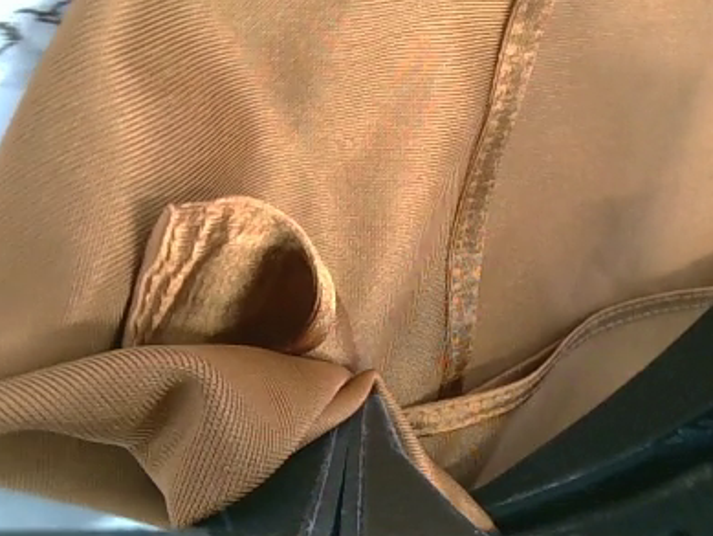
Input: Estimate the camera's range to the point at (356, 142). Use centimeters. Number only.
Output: 13.1
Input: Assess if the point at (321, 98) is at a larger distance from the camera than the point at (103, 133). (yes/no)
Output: yes
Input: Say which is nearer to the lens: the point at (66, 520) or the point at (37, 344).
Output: point at (37, 344)
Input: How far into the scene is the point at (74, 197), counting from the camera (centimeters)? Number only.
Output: 10.0
